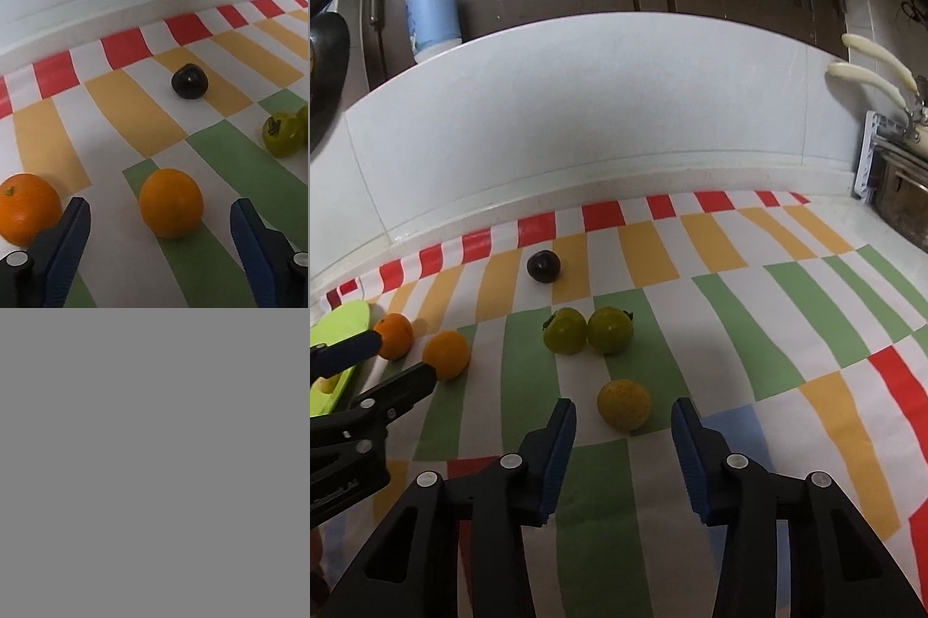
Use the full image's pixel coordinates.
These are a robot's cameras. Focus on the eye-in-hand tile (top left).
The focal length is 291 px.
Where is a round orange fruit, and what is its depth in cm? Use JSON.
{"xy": [171, 203], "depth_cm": 13.4}
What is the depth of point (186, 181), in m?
0.142
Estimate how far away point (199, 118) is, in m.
0.211
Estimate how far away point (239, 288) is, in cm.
12.3
